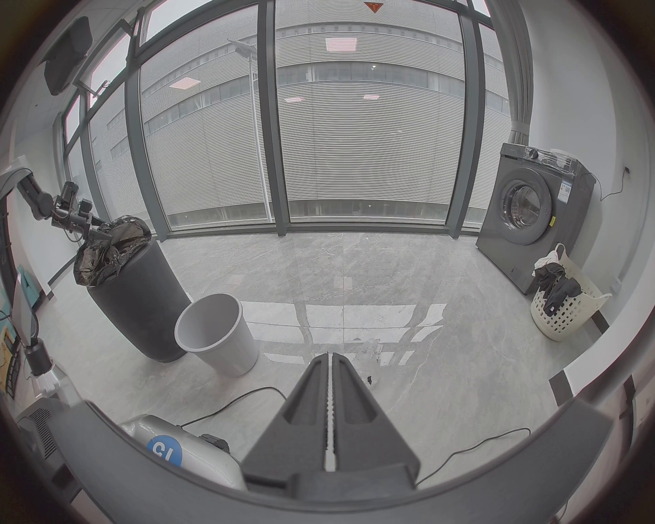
The surface at x=300, y=102 — depth? Answer: 96.7 cm.
Camera distance of the surface at x=183, y=231? Answer: 156.6 cm.
Order the surface at x=424, y=297 and the surface at x=244, y=184 by distance to the camera: which is closest? Answer: The surface at x=424, y=297.
Of the surface at x=393, y=295 and the surface at x=336, y=149, which is a longer way from the camera? Answer: The surface at x=336, y=149.
I need to know if the surface at x=484, y=229 is closer than 50 cm to the camera. Answer: No.
